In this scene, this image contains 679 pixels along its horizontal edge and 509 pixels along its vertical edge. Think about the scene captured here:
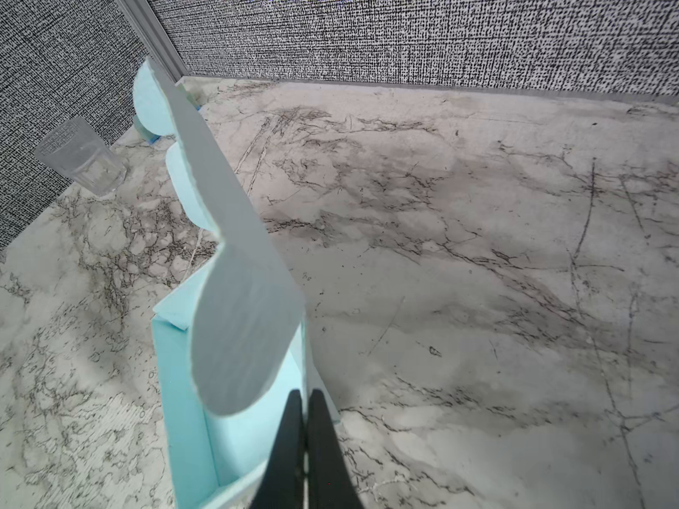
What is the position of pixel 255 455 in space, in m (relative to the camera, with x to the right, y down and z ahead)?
(-0.060, 0.133, 0.200)

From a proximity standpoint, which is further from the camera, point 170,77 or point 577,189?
point 170,77

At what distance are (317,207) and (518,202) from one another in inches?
7.31

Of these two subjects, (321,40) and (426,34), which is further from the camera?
(321,40)

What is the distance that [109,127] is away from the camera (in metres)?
0.56

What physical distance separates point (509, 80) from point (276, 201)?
0.31 metres

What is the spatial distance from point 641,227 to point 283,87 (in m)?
0.45

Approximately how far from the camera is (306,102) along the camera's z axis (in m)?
0.42

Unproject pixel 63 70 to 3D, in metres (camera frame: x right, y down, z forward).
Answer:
(-0.520, -0.324, 0.469)

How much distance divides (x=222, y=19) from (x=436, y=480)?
0.66 m

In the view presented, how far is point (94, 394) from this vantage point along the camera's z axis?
25.8cm

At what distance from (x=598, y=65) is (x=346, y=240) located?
30.4 centimetres

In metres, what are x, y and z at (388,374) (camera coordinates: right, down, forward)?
(0.034, 0.082, 0.217)

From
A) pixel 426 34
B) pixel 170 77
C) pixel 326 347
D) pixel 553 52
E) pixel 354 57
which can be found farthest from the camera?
pixel 170 77

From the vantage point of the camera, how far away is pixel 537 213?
10.00 inches

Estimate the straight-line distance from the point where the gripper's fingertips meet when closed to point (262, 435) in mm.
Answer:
140

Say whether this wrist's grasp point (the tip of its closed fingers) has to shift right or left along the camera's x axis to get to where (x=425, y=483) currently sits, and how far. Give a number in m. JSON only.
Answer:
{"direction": "right", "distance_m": 0.062}

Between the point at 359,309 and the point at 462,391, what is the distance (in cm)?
8.9

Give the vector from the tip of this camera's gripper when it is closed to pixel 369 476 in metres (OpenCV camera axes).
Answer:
(0.030, 0.086, 0.096)

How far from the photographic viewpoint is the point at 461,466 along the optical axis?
18.5 cm

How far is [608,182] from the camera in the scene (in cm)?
25.4

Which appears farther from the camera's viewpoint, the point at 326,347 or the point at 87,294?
the point at 87,294

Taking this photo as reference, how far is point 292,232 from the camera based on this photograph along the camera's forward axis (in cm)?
30.3

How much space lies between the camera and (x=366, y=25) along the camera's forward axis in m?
0.38

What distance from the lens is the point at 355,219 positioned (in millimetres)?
292

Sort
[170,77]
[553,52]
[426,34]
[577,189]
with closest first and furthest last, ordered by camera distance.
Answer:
[577,189] < [553,52] < [426,34] < [170,77]

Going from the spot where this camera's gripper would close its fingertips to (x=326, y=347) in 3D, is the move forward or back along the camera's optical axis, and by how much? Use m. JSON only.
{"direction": "forward", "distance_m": 0.141}
